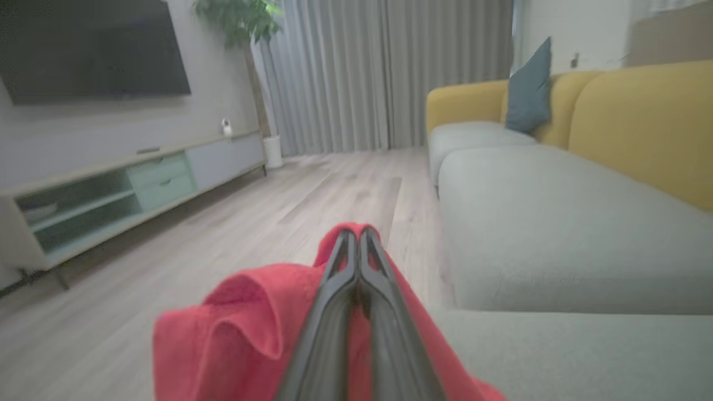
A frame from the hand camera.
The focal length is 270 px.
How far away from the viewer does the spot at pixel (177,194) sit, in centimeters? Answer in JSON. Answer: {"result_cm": 185.7}
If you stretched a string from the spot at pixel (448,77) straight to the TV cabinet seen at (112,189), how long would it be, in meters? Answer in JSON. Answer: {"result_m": 3.324}
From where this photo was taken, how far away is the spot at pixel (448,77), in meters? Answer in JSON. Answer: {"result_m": 3.167}
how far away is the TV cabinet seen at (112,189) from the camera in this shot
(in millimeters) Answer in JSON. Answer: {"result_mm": 1556}
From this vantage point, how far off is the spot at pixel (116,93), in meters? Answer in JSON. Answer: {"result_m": 1.692}
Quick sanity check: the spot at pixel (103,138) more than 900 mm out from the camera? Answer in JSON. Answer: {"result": true}
